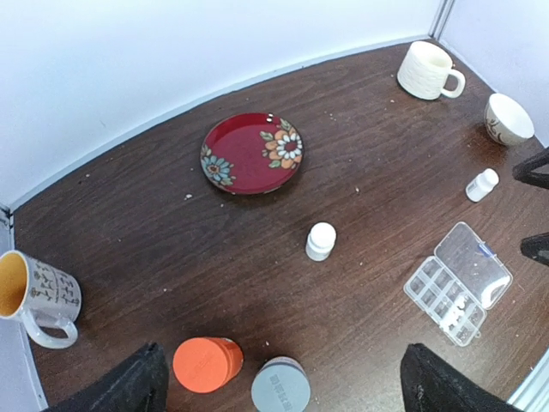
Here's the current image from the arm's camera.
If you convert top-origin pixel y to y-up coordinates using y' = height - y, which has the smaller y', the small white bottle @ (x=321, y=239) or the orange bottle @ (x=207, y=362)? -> the orange bottle
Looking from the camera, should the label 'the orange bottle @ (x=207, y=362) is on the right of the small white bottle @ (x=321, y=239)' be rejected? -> yes
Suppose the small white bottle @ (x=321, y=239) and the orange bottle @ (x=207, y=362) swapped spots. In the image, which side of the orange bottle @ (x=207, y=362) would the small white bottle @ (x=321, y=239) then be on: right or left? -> left
